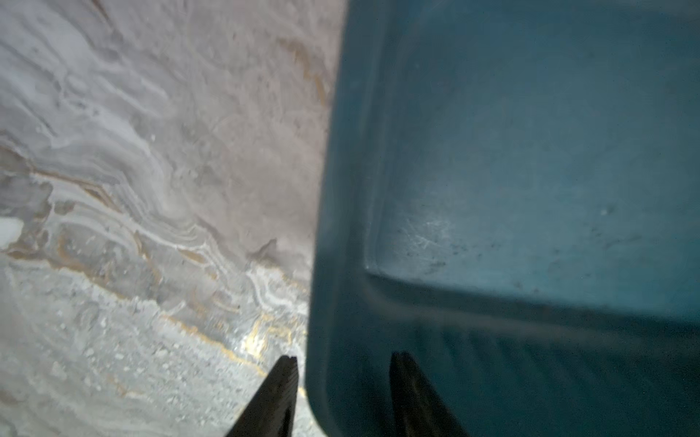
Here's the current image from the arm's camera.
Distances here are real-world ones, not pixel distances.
How far from the spot at x=73, y=149 is the spot at x=137, y=77? Reply in plain English.
Approximately 4.5 cm.
What's the range from the camera to the spot at x=554, y=314? Reply in plain English.
That's 13.2 cm.
Not the pixel distance, the real one: how far is the spot at x=538, y=287 from the spot at x=178, y=361? Reply in plain English.
Just about 19.8 cm.
Give me the range from the camera to the spot at x=54, y=67. Reply in plain English.
I'd say 11.0 cm.
What's the distance between the spot at x=554, y=314 and the spot at x=146, y=356? Reply in plain English.
Roughly 22.2 cm in a straight line.
